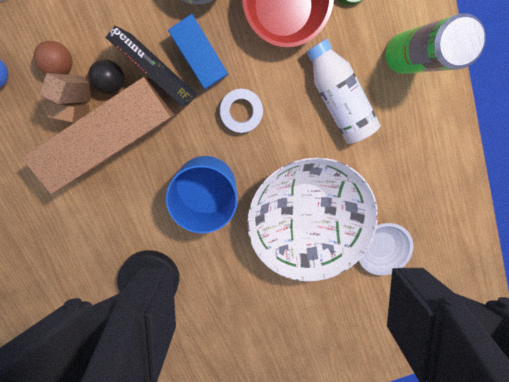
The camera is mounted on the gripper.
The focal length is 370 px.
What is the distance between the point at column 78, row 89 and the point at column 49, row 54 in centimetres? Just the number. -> 5.3
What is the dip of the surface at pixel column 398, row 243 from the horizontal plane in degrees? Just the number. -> 35
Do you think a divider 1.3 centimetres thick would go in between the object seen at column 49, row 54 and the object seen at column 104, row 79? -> Yes.
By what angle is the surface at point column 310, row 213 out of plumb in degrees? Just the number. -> 90
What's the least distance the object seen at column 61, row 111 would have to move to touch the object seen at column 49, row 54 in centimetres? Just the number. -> 2.9
